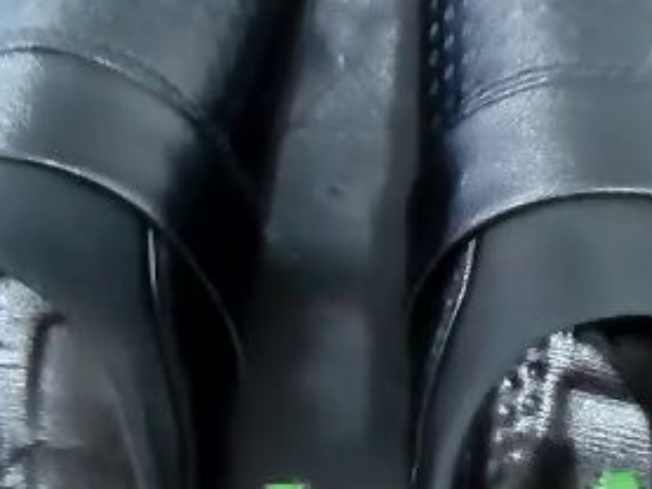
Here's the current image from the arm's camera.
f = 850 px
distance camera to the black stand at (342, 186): 0.209 m
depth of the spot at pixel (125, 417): 0.128 m
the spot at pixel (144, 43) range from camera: 0.145 m
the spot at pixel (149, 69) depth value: 0.144 m
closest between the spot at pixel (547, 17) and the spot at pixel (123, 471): the spot at pixel (547, 17)
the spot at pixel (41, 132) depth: 0.132 m
